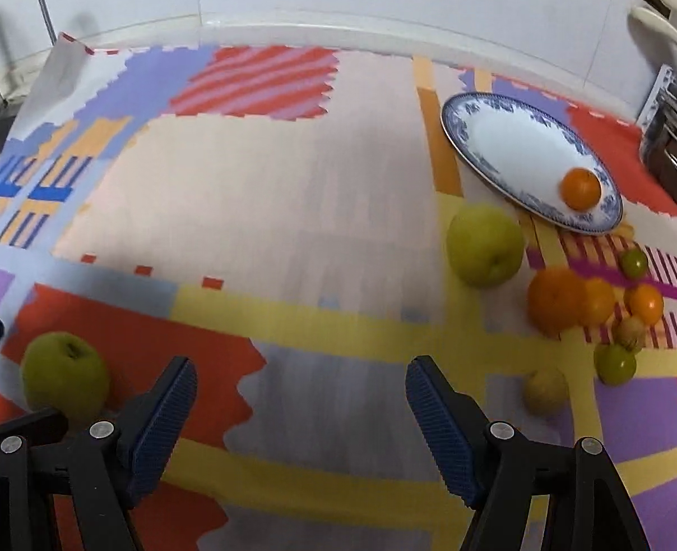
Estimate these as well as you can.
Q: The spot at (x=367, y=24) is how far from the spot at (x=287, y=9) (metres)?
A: approx. 0.113 m
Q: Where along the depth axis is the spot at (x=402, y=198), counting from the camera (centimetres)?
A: approx. 24.9 cm
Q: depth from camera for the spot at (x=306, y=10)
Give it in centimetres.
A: approx. 36.9 cm
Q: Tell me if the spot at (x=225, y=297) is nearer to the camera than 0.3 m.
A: yes
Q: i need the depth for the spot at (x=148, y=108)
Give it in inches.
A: approx. 12.2 in
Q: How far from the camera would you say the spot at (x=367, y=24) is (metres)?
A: approx. 0.377 m
